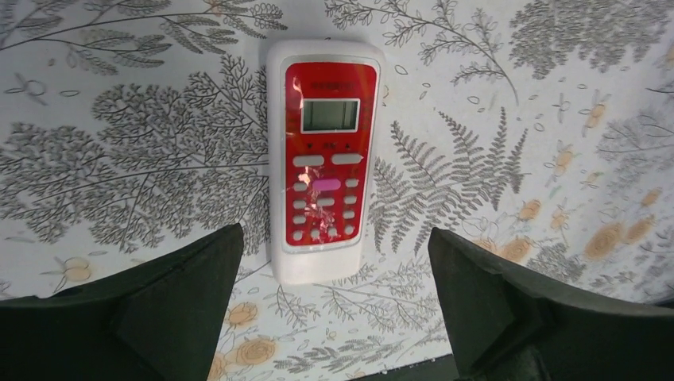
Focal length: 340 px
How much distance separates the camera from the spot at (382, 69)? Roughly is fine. approximately 16 centimeters
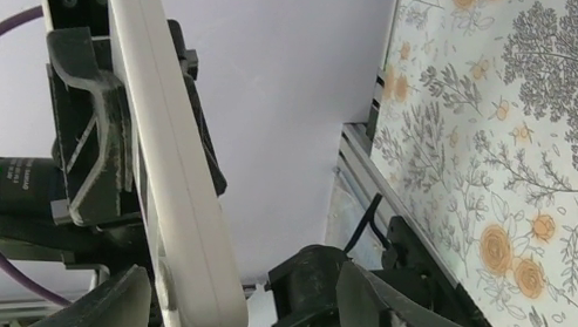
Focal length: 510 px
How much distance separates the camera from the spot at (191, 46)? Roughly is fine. approximately 64 centimeters
